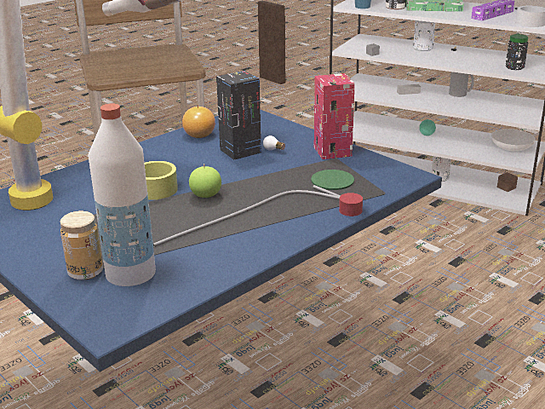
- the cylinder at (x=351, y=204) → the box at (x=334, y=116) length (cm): 29
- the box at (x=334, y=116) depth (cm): 169
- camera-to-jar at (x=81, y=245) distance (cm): 126
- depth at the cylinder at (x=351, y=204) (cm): 148
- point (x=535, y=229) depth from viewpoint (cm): 262
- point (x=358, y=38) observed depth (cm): 295
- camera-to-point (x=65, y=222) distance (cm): 126
